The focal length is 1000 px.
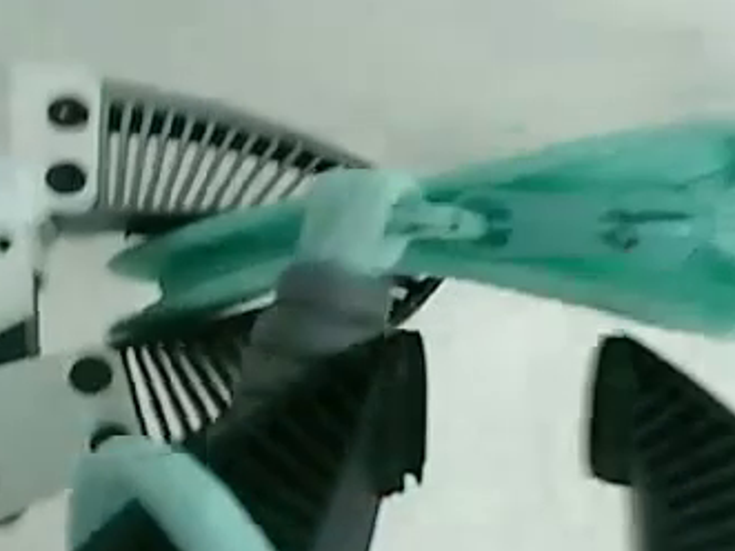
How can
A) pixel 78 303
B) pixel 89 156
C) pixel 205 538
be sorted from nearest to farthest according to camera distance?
pixel 205 538, pixel 89 156, pixel 78 303

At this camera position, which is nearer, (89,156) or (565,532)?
(89,156)

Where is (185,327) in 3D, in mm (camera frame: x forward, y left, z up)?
(167, 29, -8)

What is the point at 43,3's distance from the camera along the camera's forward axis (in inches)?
13.25

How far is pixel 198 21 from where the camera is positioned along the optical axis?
1.130ft

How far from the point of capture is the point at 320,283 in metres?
0.14

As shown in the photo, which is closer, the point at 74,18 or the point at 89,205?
the point at 89,205

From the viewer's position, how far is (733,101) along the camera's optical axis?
37.3 centimetres

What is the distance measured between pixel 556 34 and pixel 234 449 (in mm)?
291

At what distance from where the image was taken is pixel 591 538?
1.118 feet

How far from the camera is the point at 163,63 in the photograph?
0.34 m

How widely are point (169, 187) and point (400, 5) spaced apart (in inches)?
8.46

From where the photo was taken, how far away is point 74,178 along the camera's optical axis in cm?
15.2

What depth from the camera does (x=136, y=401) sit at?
0.514 feet

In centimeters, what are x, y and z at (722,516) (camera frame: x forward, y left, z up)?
(9.5, -3.4, -2.3)

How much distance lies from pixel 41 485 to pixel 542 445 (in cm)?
22.7

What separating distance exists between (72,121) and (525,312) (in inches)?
8.72
